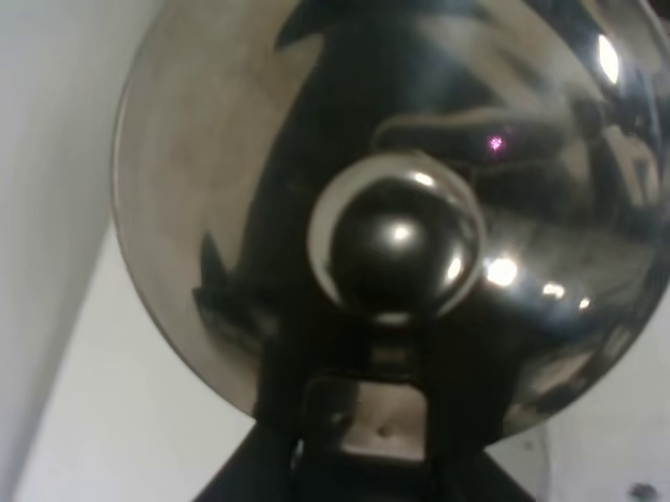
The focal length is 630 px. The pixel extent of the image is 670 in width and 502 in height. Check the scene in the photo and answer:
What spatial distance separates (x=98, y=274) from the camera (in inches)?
14.51

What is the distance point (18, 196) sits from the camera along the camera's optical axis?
37.1cm

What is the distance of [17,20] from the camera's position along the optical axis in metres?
0.31

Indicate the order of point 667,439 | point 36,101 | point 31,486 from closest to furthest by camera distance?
point 667,439
point 36,101
point 31,486

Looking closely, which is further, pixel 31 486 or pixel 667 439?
pixel 31 486

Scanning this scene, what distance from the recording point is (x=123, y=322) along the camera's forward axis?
1.212 ft

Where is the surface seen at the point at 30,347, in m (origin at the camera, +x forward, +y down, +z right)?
(0.427, 0.066, -0.201)

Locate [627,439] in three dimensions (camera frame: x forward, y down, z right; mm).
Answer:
(232, 69, 106)

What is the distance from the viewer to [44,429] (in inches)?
17.05

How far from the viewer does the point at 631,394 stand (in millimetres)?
229

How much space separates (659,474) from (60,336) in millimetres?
346

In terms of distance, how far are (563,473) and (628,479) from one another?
0.075 feet

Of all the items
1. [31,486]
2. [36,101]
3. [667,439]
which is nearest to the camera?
[667,439]

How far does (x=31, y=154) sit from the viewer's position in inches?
14.13

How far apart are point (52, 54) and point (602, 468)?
0.32m

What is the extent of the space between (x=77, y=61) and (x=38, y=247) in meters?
0.13

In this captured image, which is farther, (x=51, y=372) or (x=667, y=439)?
(x=51, y=372)

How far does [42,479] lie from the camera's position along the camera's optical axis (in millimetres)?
448

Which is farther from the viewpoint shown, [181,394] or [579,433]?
[181,394]

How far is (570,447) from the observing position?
0.797 ft

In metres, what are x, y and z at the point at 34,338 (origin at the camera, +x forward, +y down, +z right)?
(0.426, 0.060, -0.199)

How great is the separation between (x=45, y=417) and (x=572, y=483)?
0.34 meters

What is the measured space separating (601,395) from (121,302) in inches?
10.09
